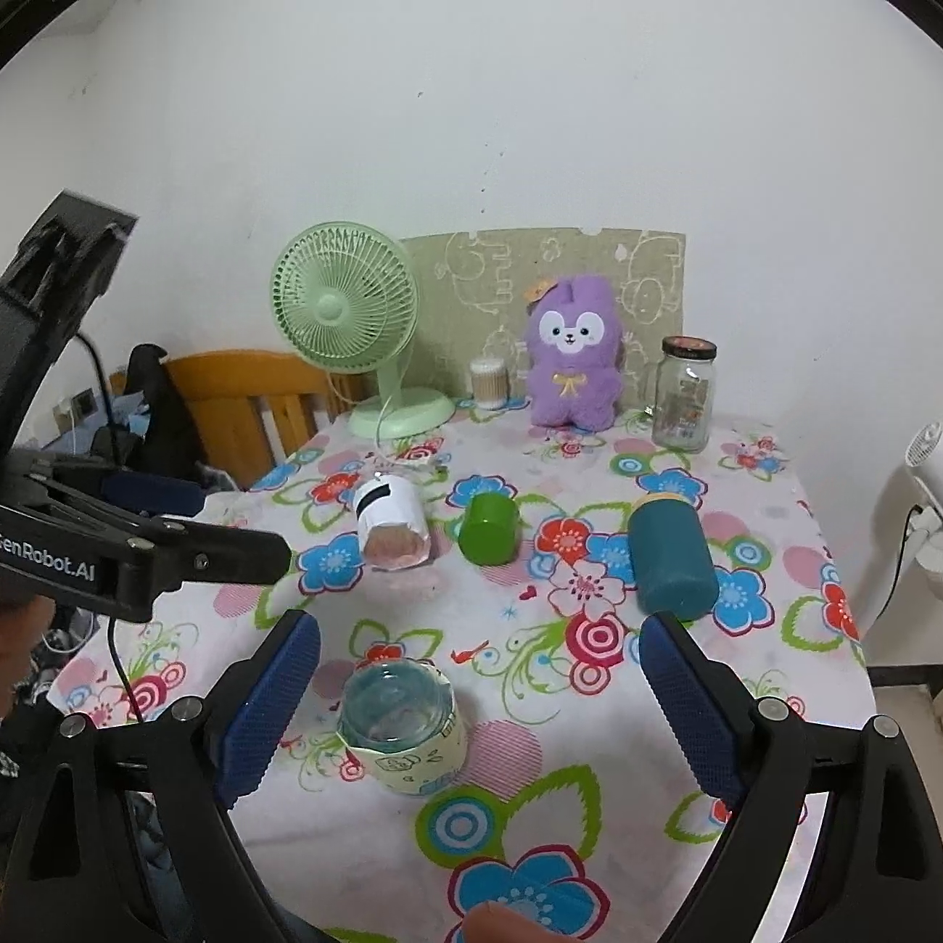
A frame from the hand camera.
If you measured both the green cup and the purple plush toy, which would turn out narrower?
green cup
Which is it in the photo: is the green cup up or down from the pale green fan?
down
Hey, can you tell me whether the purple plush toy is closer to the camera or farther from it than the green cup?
farther
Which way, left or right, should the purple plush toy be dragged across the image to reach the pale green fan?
left
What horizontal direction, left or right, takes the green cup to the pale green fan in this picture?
left
